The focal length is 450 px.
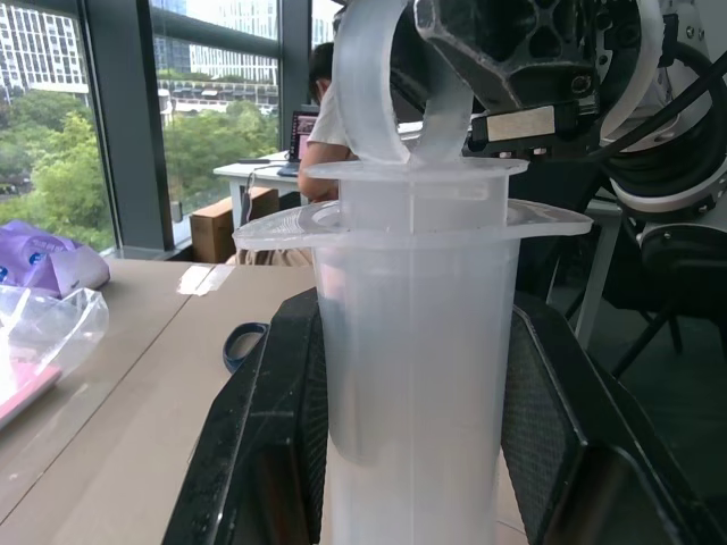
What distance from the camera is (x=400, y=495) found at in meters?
0.08

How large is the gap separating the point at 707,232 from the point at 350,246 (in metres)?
0.28

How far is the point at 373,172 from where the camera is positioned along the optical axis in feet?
0.24

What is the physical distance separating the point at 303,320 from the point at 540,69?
0.212 feet

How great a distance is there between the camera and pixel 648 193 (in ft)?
0.89

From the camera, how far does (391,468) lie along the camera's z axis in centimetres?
8.3

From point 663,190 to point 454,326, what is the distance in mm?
253

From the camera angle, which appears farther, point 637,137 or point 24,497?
point 24,497

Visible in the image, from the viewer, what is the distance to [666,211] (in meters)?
0.27

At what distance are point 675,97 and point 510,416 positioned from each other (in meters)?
0.20

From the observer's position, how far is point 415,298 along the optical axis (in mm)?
71

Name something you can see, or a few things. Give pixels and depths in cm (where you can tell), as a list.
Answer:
- person (329, 114)
- whitish barrel (414, 375): 7.6 cm

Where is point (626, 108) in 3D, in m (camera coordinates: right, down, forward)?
(0.087, -0.054, 0.151)

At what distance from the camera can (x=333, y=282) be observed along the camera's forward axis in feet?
0.25

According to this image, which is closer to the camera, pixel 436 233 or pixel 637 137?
pixel 436 233

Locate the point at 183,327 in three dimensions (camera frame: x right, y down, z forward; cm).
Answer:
(-20.9, 6.8, 49.8)

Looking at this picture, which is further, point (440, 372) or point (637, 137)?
point (637, 137)

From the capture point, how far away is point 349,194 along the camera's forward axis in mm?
75
